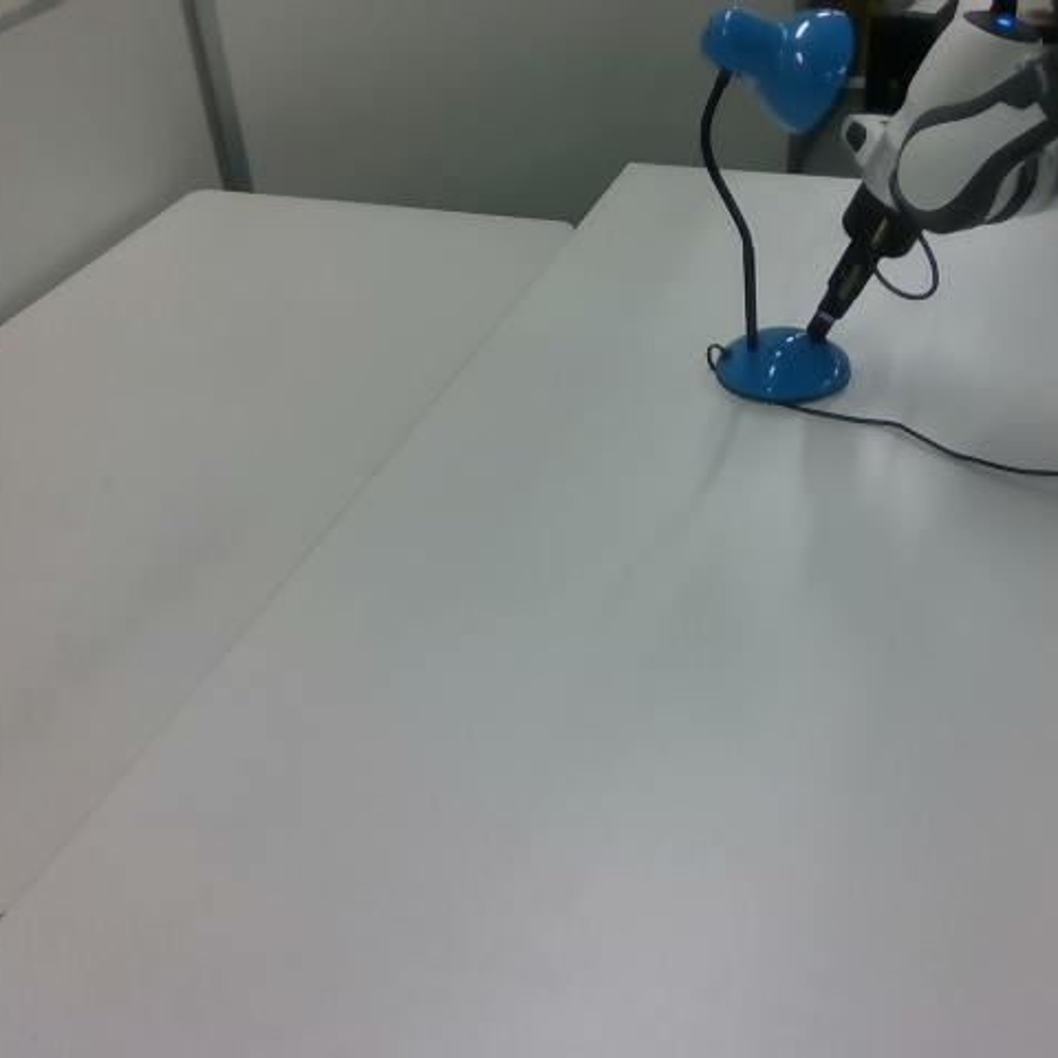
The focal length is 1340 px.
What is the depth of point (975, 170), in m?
1.07
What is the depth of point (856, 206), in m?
1.28
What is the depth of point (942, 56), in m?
1.16
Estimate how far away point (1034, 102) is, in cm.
102.5
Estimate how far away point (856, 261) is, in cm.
130.1
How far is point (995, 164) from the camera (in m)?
1.06
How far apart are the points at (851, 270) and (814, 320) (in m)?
0.10
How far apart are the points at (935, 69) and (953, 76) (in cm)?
1.9
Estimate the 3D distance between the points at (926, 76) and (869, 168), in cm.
10.3
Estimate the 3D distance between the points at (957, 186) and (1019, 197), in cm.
6.8
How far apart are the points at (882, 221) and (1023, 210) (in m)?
0.16
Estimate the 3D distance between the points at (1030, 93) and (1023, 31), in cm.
14.9
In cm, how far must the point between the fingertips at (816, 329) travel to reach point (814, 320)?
1.7
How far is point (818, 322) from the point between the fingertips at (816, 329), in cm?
2.3
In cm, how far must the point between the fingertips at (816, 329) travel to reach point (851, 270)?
11.2
